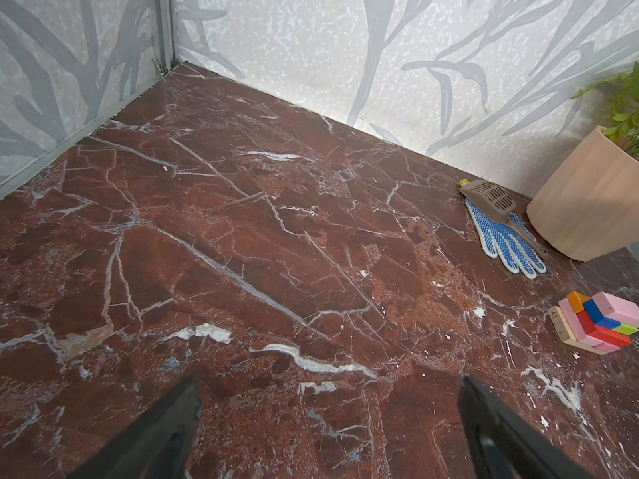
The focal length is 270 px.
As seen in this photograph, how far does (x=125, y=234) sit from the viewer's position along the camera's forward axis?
0.280 metres

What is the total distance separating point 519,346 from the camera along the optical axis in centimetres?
34.7

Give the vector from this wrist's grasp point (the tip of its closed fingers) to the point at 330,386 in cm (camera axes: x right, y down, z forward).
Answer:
(0.8, 7.7, 15.5)

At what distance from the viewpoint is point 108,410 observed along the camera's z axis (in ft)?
0.645

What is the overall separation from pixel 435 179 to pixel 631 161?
0.289m

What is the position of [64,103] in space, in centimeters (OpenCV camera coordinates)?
(-34.5, -17.2, 37.7)

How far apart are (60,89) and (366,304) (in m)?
0.477

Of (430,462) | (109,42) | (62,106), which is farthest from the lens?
(109,42)

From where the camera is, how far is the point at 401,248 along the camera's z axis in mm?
393

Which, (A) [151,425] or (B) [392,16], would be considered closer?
(A) [151,425]

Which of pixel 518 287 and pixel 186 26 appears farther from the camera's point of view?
pixel 186 26

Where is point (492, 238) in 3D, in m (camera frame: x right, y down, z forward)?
(0.313, -0.001, 0.473)

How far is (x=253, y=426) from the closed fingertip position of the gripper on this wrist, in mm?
158

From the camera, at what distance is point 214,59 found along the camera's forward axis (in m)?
0.556

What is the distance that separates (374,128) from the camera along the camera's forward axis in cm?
61.8

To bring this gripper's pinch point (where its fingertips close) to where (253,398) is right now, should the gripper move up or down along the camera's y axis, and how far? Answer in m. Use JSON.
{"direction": "down", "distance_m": 0.073}

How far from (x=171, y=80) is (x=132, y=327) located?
0.423 m

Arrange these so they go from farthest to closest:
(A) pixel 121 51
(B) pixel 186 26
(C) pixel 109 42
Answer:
(B) pixel 186 26 → (A) pixel 121 51 → (C) pixel 109 42

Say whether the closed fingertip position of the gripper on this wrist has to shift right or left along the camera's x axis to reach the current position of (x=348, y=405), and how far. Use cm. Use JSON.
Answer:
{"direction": "right", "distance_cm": 2.4}

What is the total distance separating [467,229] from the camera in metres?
0.476

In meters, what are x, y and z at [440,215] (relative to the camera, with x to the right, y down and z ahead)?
(0.221, -0.041, 0.478)

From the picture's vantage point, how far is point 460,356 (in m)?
0.310

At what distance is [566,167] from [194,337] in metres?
0.677

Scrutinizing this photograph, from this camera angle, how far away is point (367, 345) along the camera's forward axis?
0.933 ft

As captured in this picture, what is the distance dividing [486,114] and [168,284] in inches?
26.27

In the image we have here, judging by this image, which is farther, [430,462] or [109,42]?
[109,42]

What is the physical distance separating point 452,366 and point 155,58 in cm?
69.9
